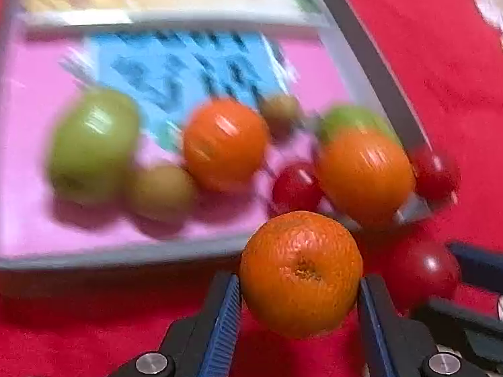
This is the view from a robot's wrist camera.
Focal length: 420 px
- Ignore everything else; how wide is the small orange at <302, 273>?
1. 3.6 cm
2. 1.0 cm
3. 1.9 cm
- 1
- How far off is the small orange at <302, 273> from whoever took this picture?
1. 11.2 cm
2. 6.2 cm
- 1
